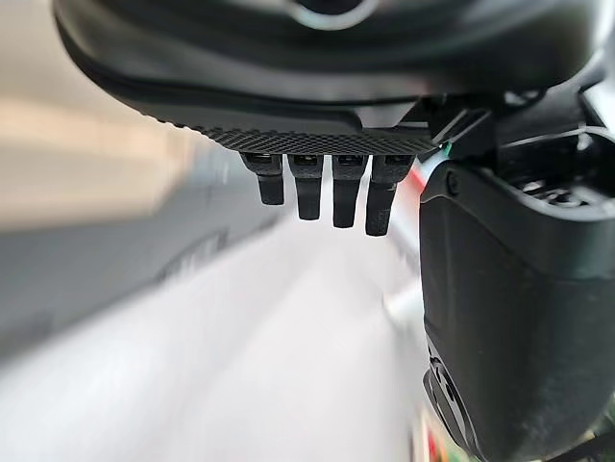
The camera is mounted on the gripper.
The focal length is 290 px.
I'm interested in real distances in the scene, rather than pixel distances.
Question: How far is the spot at (489, 395) away from the spot at (458, 408)? Use a full sentence.
Answer: The distance from the spot at (489, 395) to the spot at (458, 408) is 19mm.

Question: I'd like the distance from the camera to the spot at (15, 334). Use a full sentence.
Answer: The depth at the spot at (15, 334) is 229mm.

Question: Find the depth of the spot at (467, 320). Use a full sentence.
Answer: The range from the camera to the spot at (467, 320) is 69mm.

Question: Does the spot at (491, 144) fall at a range of less than 130mm from the camera? True or false?
Answer: true

Question: farther from camera: the spot at (458, 408) or the spot at (68, 65)? Use a full sentence.
Answer: For the spot at (458, 408) versus the spot at (68, 65), the deeper object is the spot at (68, 65).

Question: What's the camera's distance to the spot at (479, 169)? Use a full sentence.
Answer: The z-distance from the camera to the spot at (479, 169) is 57mm.

